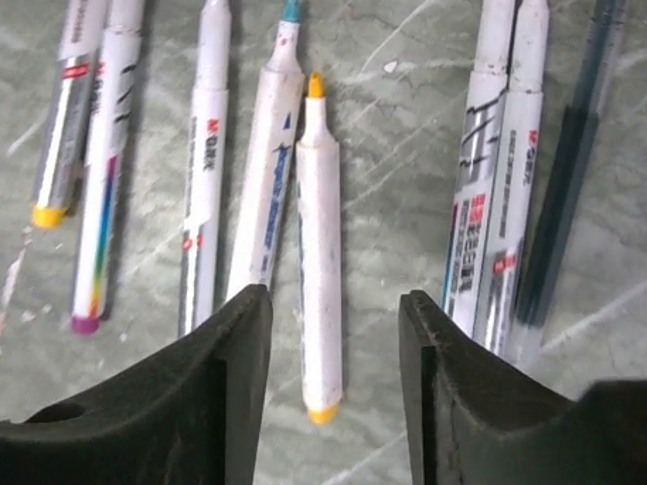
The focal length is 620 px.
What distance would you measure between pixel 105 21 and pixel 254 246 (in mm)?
77

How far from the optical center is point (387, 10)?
0.166 m

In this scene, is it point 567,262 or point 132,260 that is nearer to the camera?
point 567,262

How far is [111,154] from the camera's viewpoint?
18.8 centimetres

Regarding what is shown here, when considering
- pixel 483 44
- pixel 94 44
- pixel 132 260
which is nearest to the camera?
pixel 483 44

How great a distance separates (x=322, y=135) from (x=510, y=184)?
0.055 m

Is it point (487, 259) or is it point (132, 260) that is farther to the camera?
point (132, 260)

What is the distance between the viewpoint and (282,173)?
0.594 ft

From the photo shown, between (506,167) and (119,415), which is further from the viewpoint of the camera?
(506,167)

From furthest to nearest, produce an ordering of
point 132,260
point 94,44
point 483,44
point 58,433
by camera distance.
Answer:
point 132,260
point 94,44
point 483,44
point 58,433

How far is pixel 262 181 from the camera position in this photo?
0.179 metres

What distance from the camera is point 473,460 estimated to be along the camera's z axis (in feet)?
0.186

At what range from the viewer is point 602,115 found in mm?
165

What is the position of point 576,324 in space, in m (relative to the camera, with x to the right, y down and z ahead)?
(0.079, 0.026, 0.188)

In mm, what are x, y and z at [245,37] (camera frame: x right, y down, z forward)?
(-22, -59, 176)

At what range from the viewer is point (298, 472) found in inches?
8.93

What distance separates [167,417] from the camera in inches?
3.02

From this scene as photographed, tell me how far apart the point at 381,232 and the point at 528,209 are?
44 mm

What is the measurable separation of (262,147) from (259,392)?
71 mm

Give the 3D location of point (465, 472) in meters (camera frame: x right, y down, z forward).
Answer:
(0.014, 0.023, 0.060)

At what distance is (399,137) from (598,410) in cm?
14.8

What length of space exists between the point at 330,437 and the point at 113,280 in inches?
3.64

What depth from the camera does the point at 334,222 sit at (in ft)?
0.603
